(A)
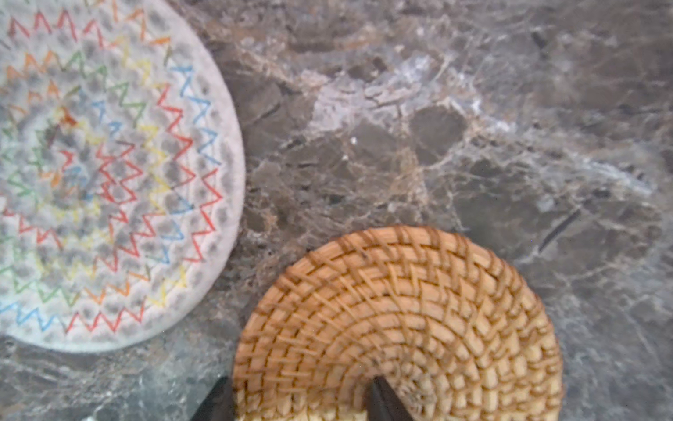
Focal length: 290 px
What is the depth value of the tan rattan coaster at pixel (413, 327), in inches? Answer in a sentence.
The camera is separated from the tan rattan coaster at pixel (413, 327) by 3.7 inches.
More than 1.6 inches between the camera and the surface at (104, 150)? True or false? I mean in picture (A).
true
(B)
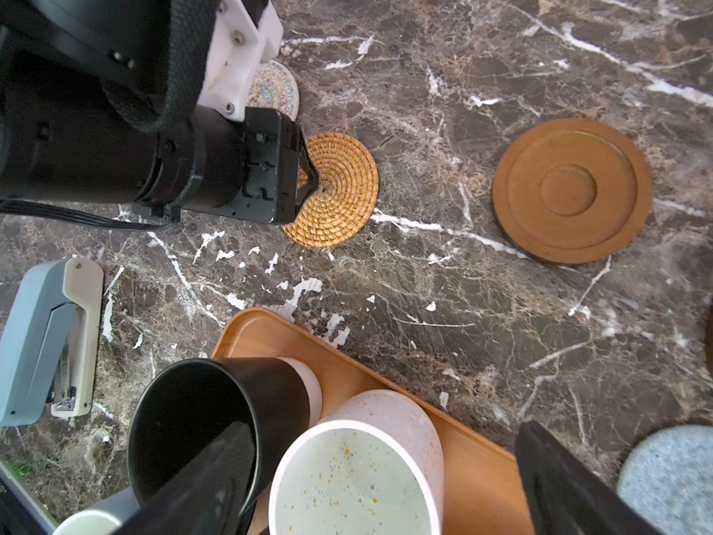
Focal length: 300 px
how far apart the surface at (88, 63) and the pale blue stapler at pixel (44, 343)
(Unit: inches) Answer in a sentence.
The straight-line distance between the surface at (88, 63) and the pale blue stapler at pixel (44, 343) is 12.7 inches.
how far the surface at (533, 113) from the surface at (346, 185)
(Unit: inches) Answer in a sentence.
As the crow flies, the surface at (533, 113) to the surface at (346, 185) is 6.7 inches.
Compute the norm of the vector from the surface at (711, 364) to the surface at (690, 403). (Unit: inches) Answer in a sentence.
The distance from the surface at (711, 364) to the surface at (690, 403) is 1.1 inches.
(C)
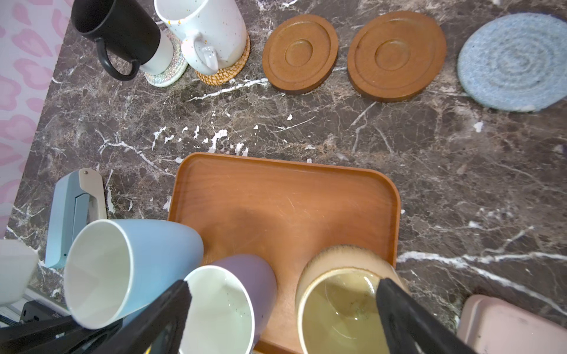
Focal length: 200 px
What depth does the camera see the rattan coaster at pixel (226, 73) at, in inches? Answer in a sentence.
Seen from the camera, the rattan coaster at pixel (226, 73) lies at a depth of 12.5 inches.
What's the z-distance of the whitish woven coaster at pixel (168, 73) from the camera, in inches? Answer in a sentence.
The scene depth at the whitish woven coaster at pixel (168, 73) is 13.9 inches.
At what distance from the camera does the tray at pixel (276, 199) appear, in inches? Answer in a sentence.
The scene depth at the tray at pixel (276, 199) is 10.6 inches.
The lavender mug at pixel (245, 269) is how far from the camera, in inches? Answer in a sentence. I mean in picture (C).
From the look of it, the lavender mug at pixel (245, 269) is 8.0 inches from the camera.
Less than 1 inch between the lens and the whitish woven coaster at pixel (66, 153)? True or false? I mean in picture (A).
false
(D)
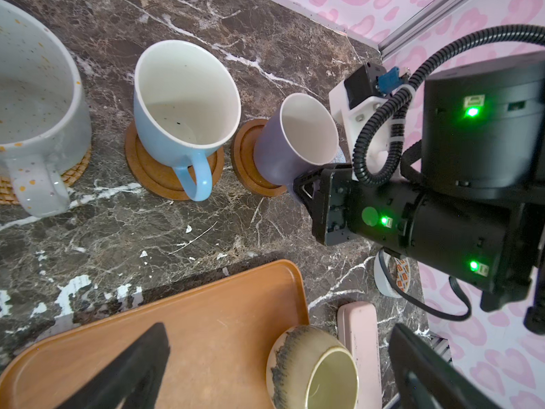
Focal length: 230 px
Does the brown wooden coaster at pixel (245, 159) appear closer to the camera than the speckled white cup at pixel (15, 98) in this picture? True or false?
false
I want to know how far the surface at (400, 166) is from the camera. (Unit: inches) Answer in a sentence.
The camera sees the surface at (400, 166) at a depth of 7.3 inches.
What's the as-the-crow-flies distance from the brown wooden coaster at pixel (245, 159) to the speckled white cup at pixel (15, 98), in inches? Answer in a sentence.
The Euclidean distance from the brown wooden coaster at pixel (245, 159) to the speckled white cup at pixel (15, 98) measures 8.8 inches.
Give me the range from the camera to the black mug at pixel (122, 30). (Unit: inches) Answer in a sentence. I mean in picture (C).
Seen from the camera, the black mug at pixel (122, 30) lies at a depth of 10.9 inches.
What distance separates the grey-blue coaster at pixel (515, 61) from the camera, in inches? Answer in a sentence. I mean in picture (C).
From where the picture was taken, the grey-blue coaster at pixel (515, 61) is about 8.4 inches away.
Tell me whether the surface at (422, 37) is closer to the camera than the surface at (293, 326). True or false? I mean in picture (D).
false
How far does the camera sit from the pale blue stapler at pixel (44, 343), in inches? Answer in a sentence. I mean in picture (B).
Seen from the camera, the pale blue stapler at pixel (44, 343) lies at a depth of 12.2 inches.
